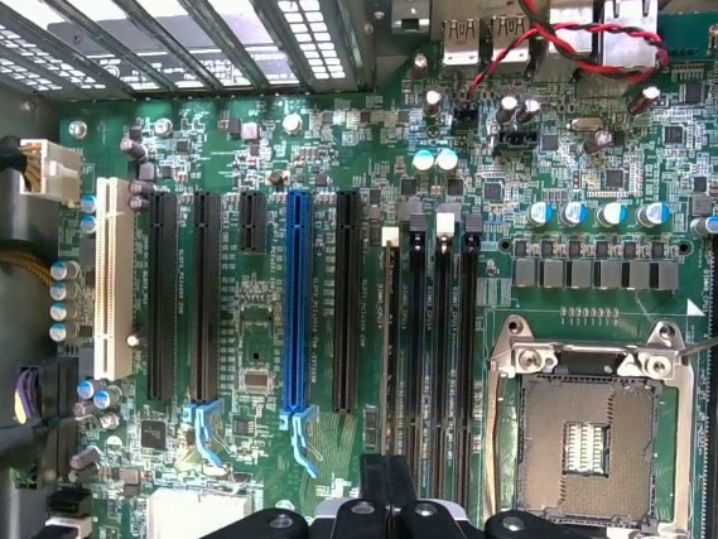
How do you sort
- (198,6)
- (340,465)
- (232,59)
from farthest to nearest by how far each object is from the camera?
(340,465), (232,59), (198,6)

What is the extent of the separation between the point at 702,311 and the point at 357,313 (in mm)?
133

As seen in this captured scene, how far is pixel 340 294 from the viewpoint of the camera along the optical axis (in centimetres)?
20.0

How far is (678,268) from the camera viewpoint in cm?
18.8

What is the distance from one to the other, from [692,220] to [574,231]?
4.3cm

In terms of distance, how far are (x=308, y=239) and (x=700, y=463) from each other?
0.177 metres

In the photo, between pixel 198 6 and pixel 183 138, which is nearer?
pixel 198 6

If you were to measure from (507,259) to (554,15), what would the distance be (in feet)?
0.289

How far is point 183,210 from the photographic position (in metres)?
0.218

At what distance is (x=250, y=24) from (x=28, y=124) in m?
0.127

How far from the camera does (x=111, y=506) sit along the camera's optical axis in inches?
8.67

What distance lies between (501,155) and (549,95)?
0.030 m

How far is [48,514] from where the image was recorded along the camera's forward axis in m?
0.218

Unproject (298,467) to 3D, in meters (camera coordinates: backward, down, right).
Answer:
(-0.211, 0.085, -0.026)

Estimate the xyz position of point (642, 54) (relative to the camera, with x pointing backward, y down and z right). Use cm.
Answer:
(-16.8, -7.1, 9.4)

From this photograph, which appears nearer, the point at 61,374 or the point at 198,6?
the point at 198,6

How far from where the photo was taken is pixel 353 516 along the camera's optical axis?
0.094 meters

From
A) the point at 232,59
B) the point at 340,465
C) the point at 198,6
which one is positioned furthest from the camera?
the point at 340,465

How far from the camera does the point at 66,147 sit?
0.735 ft

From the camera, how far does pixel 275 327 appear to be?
0.213m

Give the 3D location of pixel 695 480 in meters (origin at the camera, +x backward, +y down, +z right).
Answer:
(-0.192, 0.082, 0.130)

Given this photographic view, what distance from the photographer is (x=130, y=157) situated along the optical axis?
0.725 ft
